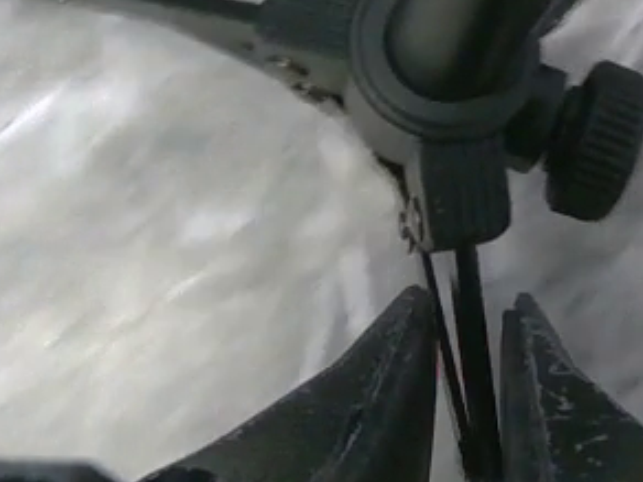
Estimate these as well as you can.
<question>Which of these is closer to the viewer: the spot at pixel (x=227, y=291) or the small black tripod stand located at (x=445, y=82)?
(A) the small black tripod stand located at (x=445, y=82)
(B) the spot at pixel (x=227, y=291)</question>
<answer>(A) the small black tripod stand located at (x=445, y=82)</answer>
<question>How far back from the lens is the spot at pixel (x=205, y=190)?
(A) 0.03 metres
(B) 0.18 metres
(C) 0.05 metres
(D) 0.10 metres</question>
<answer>(B) 0.18 metres</answer>
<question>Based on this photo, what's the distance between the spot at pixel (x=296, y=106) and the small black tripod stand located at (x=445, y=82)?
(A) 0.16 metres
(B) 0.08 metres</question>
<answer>(B) 0.08 metres</answer>
